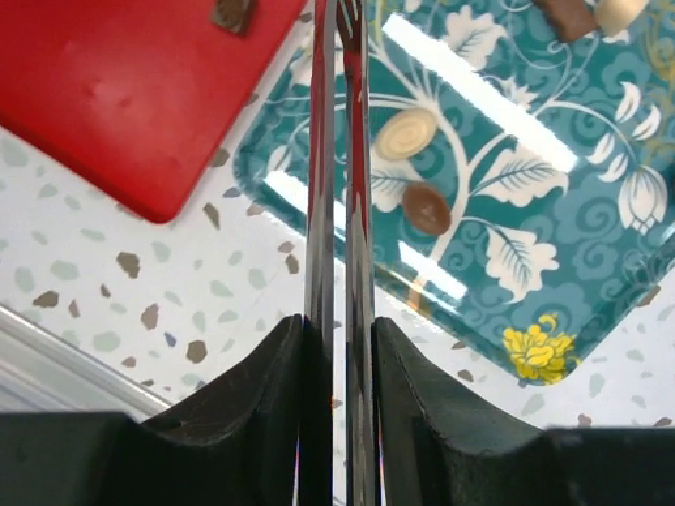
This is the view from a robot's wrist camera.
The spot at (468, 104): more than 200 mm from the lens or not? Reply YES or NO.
YES.
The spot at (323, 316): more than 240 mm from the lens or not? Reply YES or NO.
NO.
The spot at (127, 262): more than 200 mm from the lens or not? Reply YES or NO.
YES.
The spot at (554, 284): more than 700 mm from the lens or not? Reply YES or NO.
NO.
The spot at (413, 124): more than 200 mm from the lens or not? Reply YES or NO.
YES.
